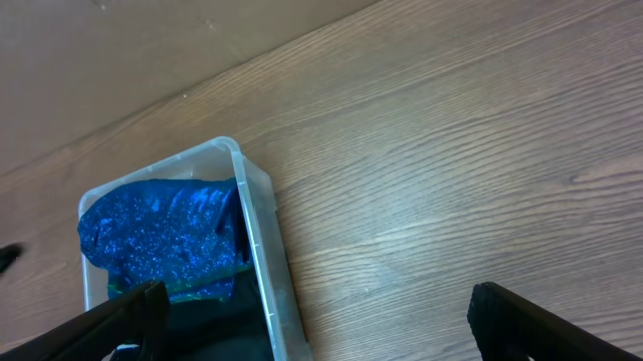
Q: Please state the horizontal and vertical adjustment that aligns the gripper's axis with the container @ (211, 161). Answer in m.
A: The sideways and vertical offset from the gripper's axis to the container @ (211, 161) is 0.156 metres left and 0.100 metres down.
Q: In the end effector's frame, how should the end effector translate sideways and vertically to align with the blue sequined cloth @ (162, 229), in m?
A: It's 0.202 metres left and 0.160 metres down in the gripper's frame.
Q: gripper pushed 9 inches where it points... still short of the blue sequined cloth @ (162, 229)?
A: yes
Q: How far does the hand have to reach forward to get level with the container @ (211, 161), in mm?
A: Approx. 363 millimetres.
